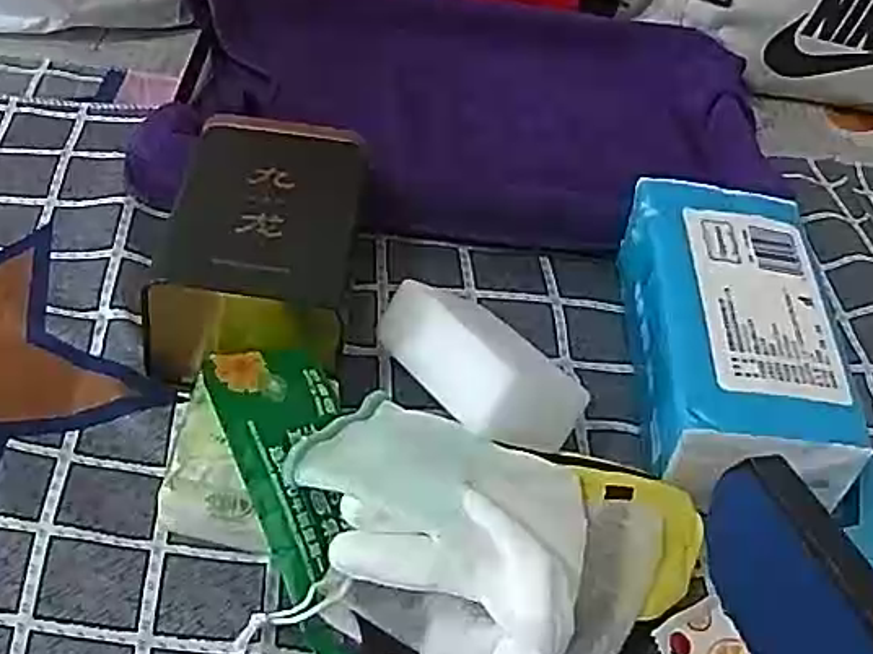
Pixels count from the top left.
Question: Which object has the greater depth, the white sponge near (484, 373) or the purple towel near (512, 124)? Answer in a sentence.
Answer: The purple towel, it's more distant.

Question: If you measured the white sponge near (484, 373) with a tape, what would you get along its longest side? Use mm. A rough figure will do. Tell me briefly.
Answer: Maybe 91 millimetres.

